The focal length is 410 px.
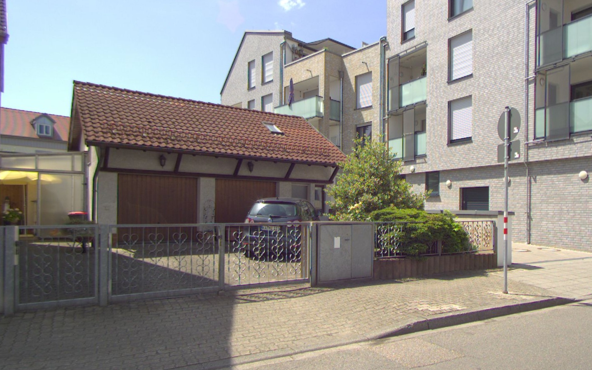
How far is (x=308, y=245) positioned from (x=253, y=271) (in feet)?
5.51

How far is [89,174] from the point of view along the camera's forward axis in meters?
13.2

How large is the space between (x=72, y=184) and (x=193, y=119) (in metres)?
4.64

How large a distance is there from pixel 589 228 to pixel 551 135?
3500 millimetres

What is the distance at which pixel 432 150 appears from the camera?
19.9 meters

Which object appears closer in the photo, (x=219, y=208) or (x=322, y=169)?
(x=219, y=208)

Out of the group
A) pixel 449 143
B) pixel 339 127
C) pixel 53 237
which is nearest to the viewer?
pixel 53 237

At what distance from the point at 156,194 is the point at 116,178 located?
1.24 m

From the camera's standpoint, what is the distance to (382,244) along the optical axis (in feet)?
28.8

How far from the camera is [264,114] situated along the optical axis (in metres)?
18.1

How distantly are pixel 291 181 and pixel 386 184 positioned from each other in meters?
5.26

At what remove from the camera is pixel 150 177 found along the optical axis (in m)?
13.5

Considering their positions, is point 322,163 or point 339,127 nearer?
point 322,163

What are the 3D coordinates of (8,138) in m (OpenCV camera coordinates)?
(-26.98, -4.10, 40.87)

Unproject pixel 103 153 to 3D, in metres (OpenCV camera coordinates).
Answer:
(-5.51, -0.86, 12.29)

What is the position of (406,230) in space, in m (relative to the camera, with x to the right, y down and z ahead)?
(2.40, 0.94, 8.64)

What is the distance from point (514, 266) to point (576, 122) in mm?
7436

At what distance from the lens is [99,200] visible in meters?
12.5

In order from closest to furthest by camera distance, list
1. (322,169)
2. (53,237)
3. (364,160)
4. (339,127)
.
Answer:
1. (364,160)
2. (53,237)
3. (322,169)
4. (339,127)

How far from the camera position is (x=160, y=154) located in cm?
1321

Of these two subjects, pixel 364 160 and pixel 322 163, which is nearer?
pixel 364 160

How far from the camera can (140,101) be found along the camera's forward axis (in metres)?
15.0

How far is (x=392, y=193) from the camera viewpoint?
1153 centimetres
